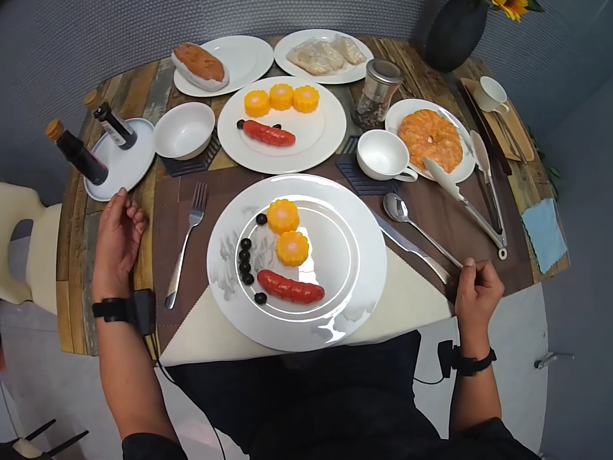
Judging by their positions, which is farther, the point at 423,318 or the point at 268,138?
the point at 268,138

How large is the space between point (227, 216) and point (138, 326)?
0.219m

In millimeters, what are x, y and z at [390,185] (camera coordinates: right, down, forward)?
(140, -75, 425)

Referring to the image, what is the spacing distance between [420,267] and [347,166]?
8.04 inches

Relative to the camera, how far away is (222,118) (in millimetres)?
431

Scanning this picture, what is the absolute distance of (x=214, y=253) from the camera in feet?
1.206

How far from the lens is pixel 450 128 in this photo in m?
0.425

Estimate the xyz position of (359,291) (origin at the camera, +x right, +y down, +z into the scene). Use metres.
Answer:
(0.075, 0.086, 0.362)

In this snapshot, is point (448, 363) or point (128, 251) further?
point (448, 363)

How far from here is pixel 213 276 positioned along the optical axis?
357mm

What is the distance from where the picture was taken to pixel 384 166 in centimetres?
42.4

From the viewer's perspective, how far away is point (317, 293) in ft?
1.136

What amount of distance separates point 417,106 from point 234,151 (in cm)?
37.5

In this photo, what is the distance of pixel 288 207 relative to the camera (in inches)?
14.51

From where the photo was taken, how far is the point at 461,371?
0.351 metres

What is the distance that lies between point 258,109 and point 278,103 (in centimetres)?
3.8

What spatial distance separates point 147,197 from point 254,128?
0.220 meters

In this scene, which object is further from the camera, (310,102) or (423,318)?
(310,102)

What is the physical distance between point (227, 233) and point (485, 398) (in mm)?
503

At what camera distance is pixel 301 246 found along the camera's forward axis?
354mm

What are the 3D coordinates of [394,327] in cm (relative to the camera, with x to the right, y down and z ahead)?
(13.2, 14.7, 36.6)
